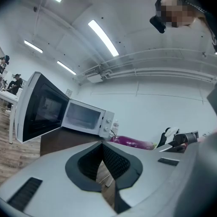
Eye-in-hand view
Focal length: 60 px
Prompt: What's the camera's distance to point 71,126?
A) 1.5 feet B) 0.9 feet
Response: A

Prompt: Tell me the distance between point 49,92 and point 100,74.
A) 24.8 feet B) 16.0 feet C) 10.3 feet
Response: C

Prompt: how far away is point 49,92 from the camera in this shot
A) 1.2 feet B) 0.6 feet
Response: B

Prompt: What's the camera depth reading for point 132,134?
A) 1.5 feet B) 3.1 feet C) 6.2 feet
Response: C

